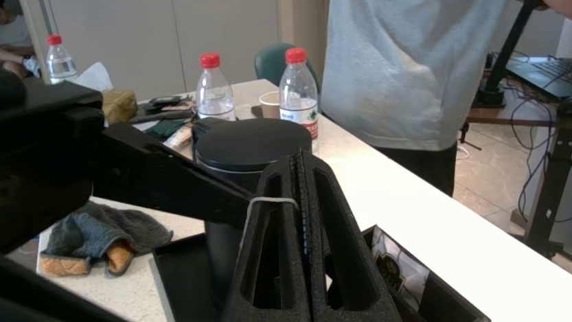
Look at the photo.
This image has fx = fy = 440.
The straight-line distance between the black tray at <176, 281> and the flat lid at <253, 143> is 226 millimeters.
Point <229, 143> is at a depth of 444 millimeters.
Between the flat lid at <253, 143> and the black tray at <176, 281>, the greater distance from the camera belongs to the black tray.
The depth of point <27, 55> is 3520 millimeters.
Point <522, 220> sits 1820 millimeters from the camera.
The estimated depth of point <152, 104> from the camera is 1108 millimeters.
